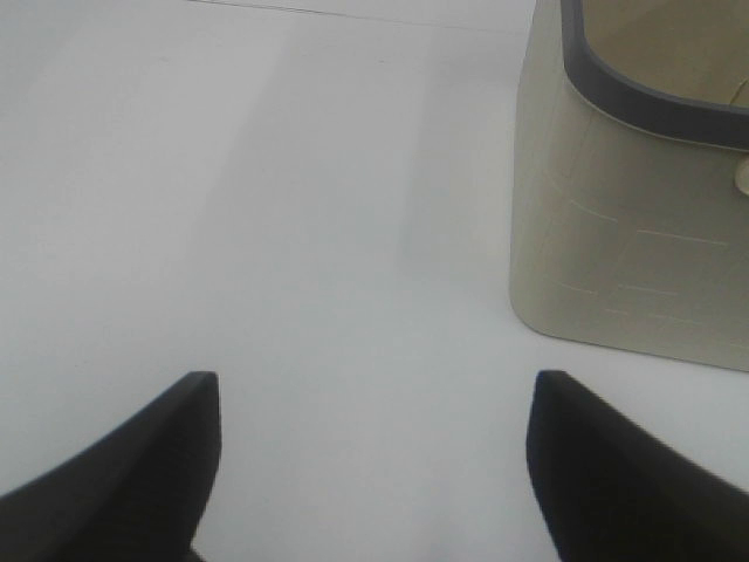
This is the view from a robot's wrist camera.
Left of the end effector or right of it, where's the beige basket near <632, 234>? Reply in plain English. Right for the beige basket near <632, 234>.
